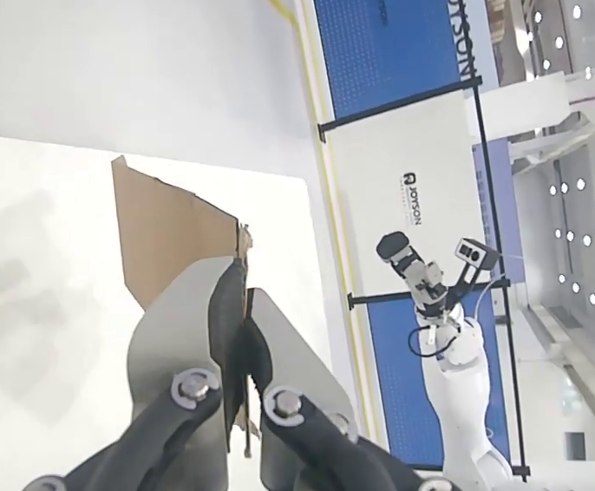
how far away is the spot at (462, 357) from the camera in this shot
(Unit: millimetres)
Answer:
794 millimetres
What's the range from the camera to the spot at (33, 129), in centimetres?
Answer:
101.8 centimetres
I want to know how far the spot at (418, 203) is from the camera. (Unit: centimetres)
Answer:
335.4 centimetres
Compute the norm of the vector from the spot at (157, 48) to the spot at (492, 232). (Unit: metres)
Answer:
2.583 metres
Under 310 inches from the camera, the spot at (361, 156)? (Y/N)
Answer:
Y
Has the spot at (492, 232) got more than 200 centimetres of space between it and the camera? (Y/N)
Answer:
Y
